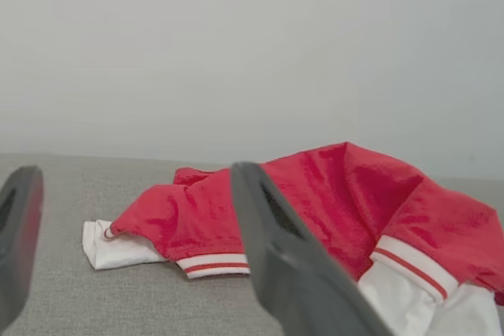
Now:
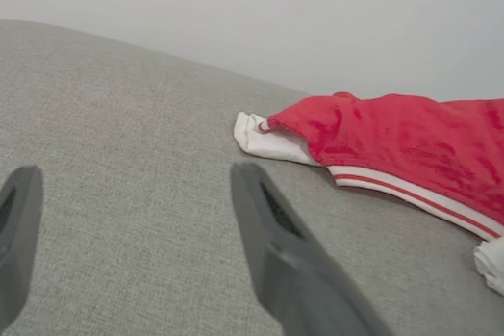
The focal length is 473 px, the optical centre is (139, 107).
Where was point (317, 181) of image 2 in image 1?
[171, 279]
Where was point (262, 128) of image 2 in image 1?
[107, 236]
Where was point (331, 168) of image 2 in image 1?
[180, 263]
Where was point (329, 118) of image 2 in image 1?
[166, 212]
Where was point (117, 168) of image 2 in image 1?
out of view
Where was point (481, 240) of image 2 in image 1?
hidden
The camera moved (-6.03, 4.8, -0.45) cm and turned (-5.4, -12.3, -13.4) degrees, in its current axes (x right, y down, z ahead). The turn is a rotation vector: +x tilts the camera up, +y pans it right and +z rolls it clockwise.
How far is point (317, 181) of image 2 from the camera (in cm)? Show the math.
Same point in image 1: (171, 279)
Lens distortion: small
Without the rotation = (171, 279) rotated by (5.4, 12.3, 13.4) degrees = (236, 249)
Shift in x = 236 - 317 = -81 px
Pixels from centre = 236 - 139 = 97 px
Depth = (focal length * move right - pixels from centre * move ahead) / shift = (473 * (-6.03) - 97 * (-0.45)) / (-81) = (-2852.19 - (-43.65)) / (-81) = -2808.54 / (-81) = 34.7 cm
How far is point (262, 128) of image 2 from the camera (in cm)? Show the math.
Same point in image 1: (107, 236)
Lens distortion: small
Without the rotation = (107, 236) rotated by (5.4, 12.3, 13.4) degrees = (184, 191)
Shift in x = 184 - 262 = -78 px
Pixels from centre = 184 - 139 = 45 px
Depth = (focal length * move right - pixels from centre * move ahead) / shift = (473 * (-6.03) - 45 * (-0.45)) / (-78) = (-2852.19 - (-20.25)) / (-78) = -2831.94 / (-78) = 36.3 cm
